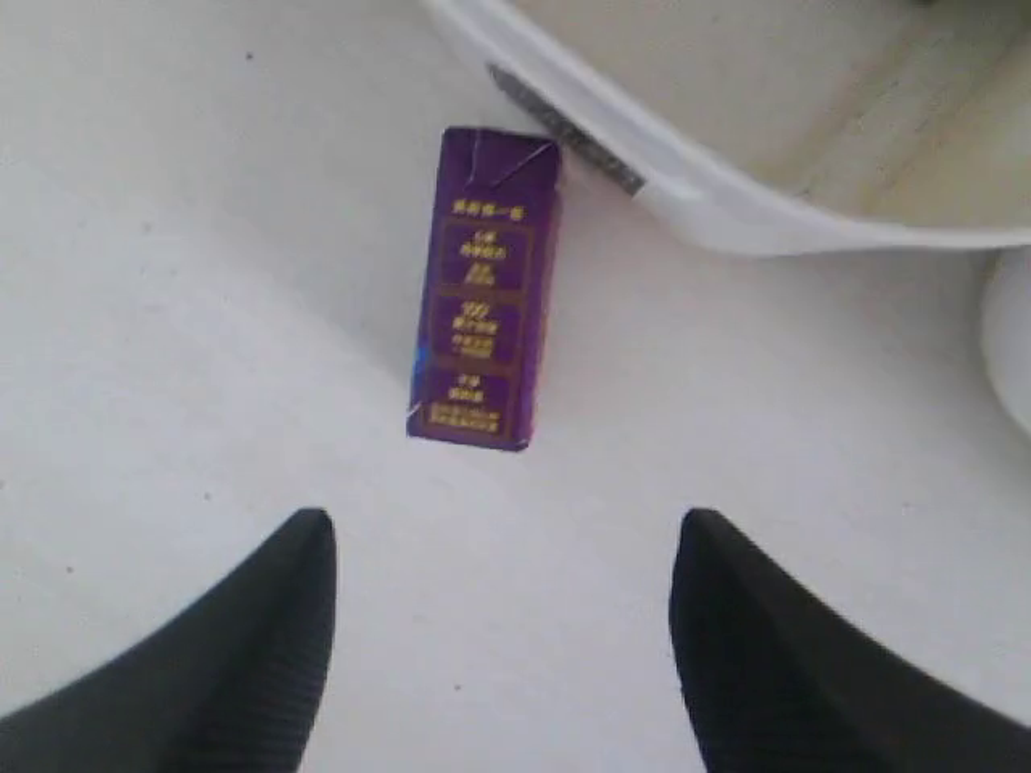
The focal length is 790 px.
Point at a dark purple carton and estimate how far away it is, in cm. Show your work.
Position in the image: (495, 210)
Endpoints: (467, 443), (506, 133)
Apparent size = √((506 − 467)² + (443 − 133)²) = 312 px
Real size ≈ 8.2 cm
Depth = focal length × real size ÷ apparent size = 790 × 8.2 ÷ 312 = 20.8 cm
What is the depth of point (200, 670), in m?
0.074
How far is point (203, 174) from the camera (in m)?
0.267
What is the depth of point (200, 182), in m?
0.267
